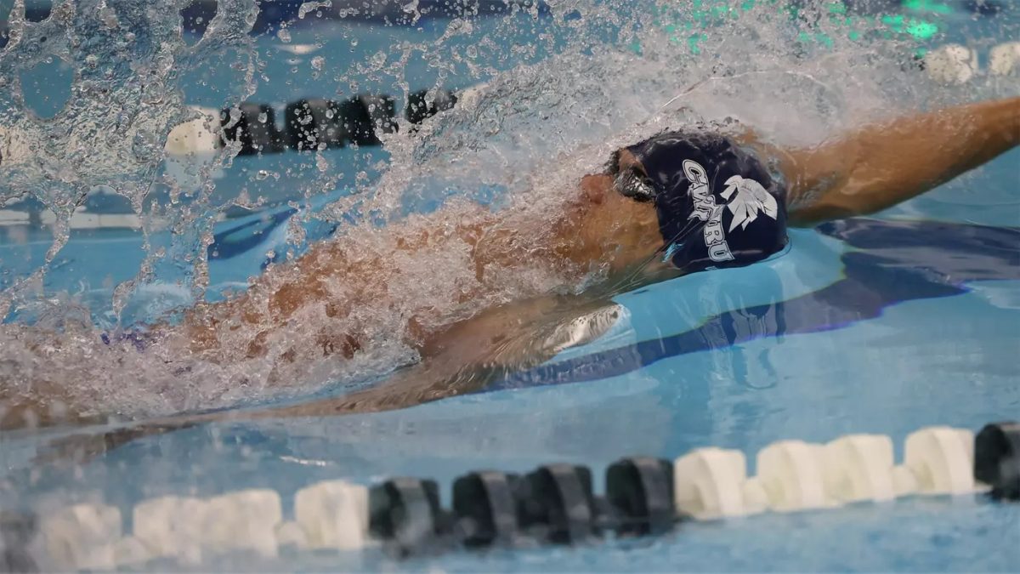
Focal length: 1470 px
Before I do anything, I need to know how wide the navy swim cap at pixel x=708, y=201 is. 0.20m
